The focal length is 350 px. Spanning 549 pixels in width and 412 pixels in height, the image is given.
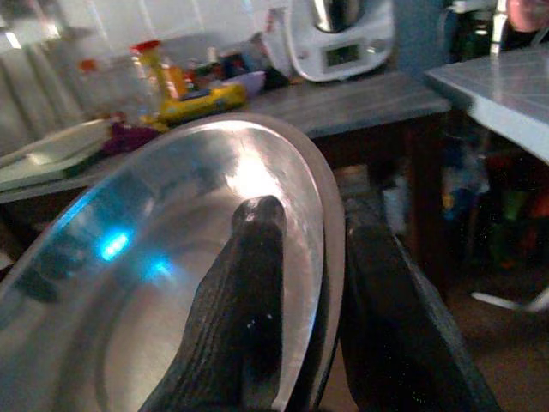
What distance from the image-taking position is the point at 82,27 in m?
1.190

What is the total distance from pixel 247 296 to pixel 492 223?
3.644ft

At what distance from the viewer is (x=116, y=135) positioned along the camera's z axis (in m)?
0.852

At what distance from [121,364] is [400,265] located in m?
0.138

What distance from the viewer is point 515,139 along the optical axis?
1.512 feet

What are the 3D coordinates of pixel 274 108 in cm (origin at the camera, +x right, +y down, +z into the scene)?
(-0.2, -22.2, 82.9)

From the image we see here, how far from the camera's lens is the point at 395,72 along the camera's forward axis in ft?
2.800

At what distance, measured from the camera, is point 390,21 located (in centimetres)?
88.2

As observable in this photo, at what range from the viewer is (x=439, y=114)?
22.62 inches

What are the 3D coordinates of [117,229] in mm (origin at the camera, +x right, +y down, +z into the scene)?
(-85, 15, 186)

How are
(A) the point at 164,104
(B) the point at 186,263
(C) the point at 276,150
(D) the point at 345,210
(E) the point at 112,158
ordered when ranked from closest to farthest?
(D) the point at 345,210, (C) the point at 276,150, (B) the point at 186,263, (E) the point at 112,158, (A) the point at 164,104

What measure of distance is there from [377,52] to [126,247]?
0.866 metres

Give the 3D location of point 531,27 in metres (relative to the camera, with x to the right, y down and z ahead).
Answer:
(0.545, -0.372, 0.741)

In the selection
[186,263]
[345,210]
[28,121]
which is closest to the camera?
[345,210]

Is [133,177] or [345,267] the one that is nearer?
[345,267]

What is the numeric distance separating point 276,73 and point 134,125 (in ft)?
1.544

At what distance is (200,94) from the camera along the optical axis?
0.956m

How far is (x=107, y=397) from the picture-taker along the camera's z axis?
142mm

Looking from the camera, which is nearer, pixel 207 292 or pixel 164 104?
pixel 207 292

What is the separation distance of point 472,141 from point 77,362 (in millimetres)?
1042

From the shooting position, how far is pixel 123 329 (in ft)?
0.540

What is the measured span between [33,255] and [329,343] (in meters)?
0.164

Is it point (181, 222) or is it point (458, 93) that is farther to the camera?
point (458, 93)
